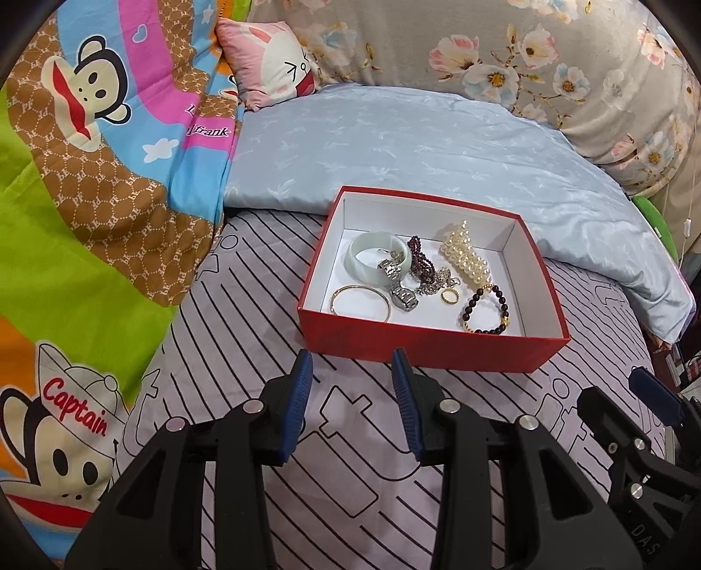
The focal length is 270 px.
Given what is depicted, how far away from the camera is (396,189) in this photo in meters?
0.354

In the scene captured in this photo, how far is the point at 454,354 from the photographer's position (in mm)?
202

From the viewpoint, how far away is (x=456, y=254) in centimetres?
30.1

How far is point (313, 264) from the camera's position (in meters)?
0.220

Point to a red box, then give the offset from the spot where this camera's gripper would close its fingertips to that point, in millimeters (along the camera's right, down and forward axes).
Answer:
[420, 342], offset (52, 8, 62)

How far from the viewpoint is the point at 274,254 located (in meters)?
0.312

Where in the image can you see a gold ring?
[450,296]

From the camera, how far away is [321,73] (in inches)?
31.48

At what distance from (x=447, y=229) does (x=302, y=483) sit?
0.315 metres

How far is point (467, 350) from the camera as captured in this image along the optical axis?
0.192 m

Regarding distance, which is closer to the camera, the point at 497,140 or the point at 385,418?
the point at 385,418

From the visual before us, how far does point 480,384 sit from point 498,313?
0.091 m

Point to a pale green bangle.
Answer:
[373,259]

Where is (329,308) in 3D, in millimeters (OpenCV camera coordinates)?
(-21, 23, 267)

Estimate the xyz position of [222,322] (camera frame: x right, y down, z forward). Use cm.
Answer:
(-12.7, 3.7, 24.7)

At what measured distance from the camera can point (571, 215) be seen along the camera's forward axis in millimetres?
360

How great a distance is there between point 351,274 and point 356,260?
0.74 inches

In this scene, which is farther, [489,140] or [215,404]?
[489,140]

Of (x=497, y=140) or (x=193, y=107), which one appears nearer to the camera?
(x=193, y=107)

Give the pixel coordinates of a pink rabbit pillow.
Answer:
(272,61)

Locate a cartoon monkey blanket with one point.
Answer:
[88,175]

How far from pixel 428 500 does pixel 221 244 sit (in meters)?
0.354

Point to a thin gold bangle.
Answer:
(361, 301)
